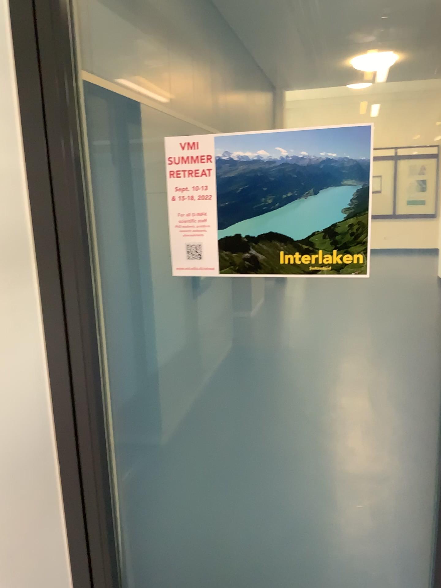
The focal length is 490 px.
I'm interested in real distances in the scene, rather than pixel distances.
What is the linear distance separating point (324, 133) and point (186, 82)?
287 cm

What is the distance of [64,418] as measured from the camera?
121cm

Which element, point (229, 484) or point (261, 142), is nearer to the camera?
point (261, 142)

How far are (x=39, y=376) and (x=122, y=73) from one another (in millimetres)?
1908

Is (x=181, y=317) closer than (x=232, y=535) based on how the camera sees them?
No

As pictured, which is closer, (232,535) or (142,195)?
(232,535)

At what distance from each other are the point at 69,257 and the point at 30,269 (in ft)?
0.31

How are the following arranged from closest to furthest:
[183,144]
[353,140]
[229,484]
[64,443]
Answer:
[353,140] → [183,144] → [64,443] → [229,484]

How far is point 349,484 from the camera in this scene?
2.66 meters

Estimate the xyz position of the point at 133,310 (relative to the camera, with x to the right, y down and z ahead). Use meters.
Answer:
(-0.54, 0.14, 3.06)

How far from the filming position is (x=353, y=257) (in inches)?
38.8

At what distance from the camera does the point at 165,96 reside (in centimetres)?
314

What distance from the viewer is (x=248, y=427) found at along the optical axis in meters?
3.34

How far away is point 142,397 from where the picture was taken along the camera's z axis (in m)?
3.13

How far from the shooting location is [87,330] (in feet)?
3.84

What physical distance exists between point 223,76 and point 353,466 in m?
3.47

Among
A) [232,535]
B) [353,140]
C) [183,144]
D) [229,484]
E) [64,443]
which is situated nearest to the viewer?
[353,140]

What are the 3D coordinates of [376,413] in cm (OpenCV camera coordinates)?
(111, 89, 348)

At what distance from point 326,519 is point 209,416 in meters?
1.31

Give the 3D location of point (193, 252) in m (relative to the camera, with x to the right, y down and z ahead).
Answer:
(-0.06, -0.08, 1.08)

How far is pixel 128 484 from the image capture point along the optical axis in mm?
2746

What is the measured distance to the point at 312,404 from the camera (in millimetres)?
3664

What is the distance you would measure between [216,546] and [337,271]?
1.74 meters
